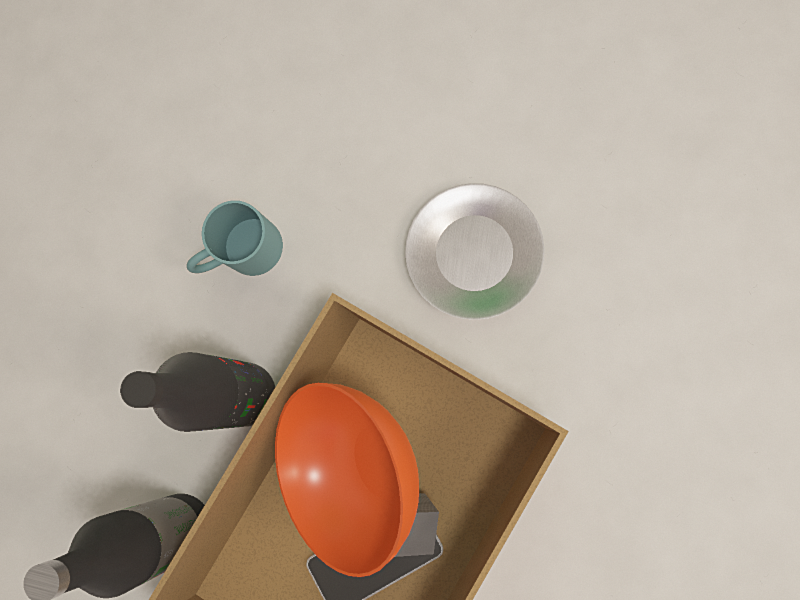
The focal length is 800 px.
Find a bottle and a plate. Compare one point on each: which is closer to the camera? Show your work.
Bottle: at (201, 392), depth ≈ 73.0 cm
Plate: at (474, 251), depth ≈ 93.9 cm
Comparison: 73.0 < 93.9
Answer: bottle
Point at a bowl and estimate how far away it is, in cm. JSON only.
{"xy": [346, 477], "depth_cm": 82.8}
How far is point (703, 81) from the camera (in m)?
0.942
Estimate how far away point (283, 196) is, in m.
0.974
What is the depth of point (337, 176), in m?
0.971
